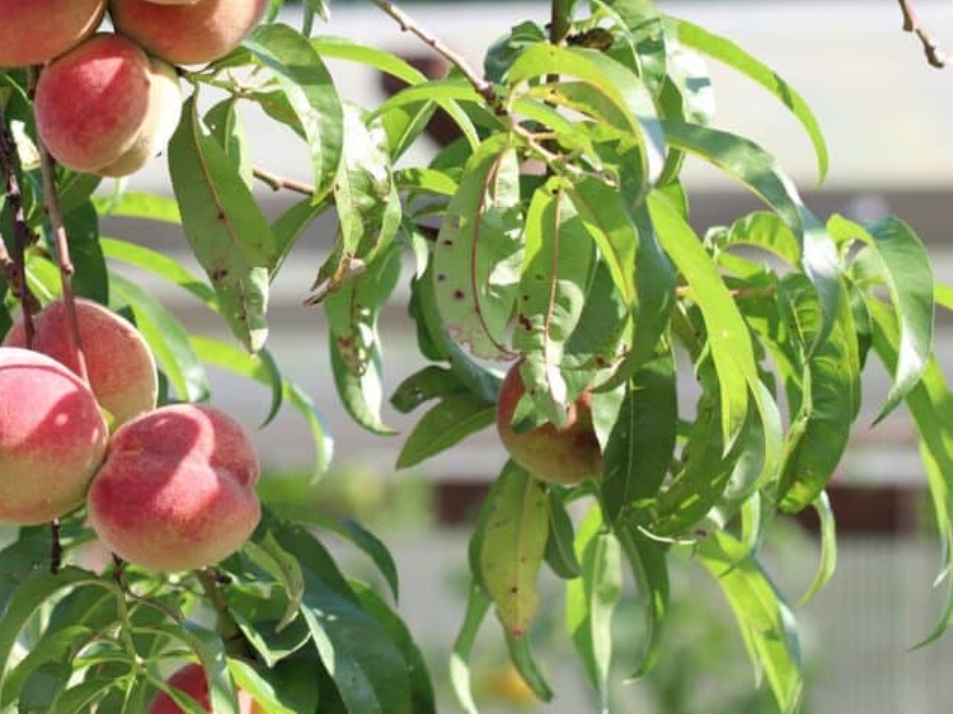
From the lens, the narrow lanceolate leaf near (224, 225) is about 101cm away.
